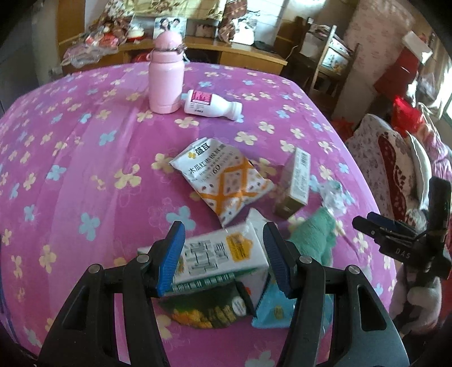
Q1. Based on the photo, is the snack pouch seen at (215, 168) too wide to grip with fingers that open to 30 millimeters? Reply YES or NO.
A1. YES

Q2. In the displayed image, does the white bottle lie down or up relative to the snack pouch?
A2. up

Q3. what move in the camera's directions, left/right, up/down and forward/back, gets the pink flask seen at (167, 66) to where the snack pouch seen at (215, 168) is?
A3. right 85 millimeters, then down 179 millimeters, then forward 3 millimeters

